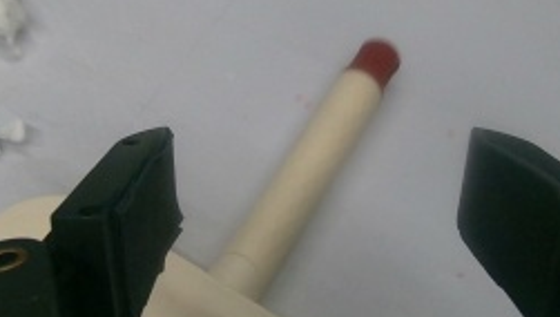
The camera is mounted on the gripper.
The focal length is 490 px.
> Tell me the distance from the viewpoint to the surface at (396, 286).
a) 296 mm b) 189 mm
b)
> Camera-to-surface at (302, 228) range?
a) 375 mm b) 714 mm c) 197 mm
c)
> Which is at less depth: the surface at (451, 18) or the brush handle located at (300, 181)?
a) the brush handle located at (300, 181) b) the surface at (451, 18)
a)
